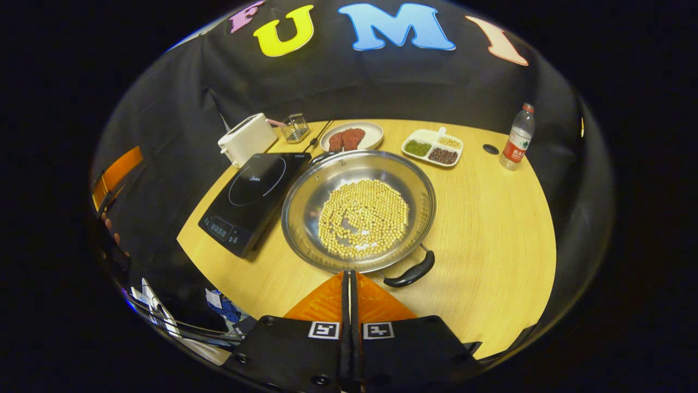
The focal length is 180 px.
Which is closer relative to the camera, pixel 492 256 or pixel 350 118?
pixel 492 256

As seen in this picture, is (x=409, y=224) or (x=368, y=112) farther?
(x=368, y=112)

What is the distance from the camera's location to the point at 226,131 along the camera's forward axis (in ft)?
2.519

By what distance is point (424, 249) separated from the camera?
0.263 m

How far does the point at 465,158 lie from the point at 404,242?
1.053 feet

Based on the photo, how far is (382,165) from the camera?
34.6 centimetres

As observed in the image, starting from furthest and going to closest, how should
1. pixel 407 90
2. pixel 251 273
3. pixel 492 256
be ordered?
pixel 407 90
pixel 251 273
pixel 492 256

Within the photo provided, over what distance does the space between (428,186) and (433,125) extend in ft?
1.323

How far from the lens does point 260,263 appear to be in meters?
0.317

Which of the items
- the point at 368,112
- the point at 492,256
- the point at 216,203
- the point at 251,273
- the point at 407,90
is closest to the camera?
the point at 492,256

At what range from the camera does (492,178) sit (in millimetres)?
314

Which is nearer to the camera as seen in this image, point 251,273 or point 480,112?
point 251,273

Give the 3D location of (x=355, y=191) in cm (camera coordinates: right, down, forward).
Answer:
(1.1, -2.2, 35.7)

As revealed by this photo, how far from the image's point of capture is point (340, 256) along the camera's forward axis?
0.917 feet

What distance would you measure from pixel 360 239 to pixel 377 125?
42.7 centimetres

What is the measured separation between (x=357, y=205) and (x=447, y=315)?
0.279 meters

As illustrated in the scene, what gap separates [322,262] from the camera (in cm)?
24.9

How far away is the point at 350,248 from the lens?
0.289 metres

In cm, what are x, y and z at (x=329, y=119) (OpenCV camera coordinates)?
(-9.4, -41.1, 69.8)

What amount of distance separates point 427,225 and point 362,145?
1.209 ft

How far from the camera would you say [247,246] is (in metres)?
0.298

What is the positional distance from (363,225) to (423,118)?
20.63 inches

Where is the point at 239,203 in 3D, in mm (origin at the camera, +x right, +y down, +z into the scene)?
(-285, 7, 384)
